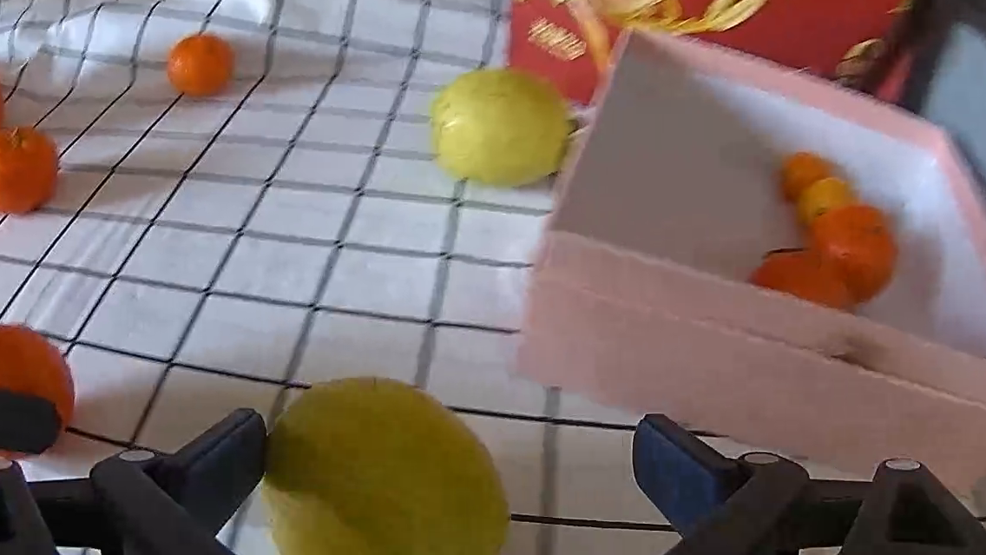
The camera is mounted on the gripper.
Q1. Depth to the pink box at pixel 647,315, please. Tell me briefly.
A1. Maybe 19.1 centimetres.

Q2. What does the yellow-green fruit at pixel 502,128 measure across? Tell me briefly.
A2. 6.4 centimetres or so.

